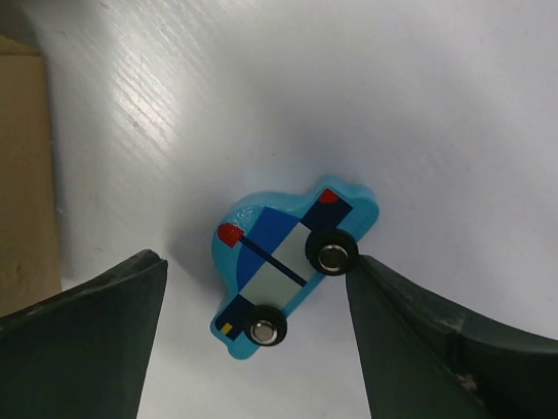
The distance between the lens and the blue toy car at column 290, row 262 is 13.9 centimeters.
The z-distance from the camera to the point at column 350, row 147 is 14.0 centimeters.
The z-distance from the camera to the point at column 519, row 282 is 16.4 centimeters.
The point at column 444, row 162 is at a depth of 14.2 centimeters.
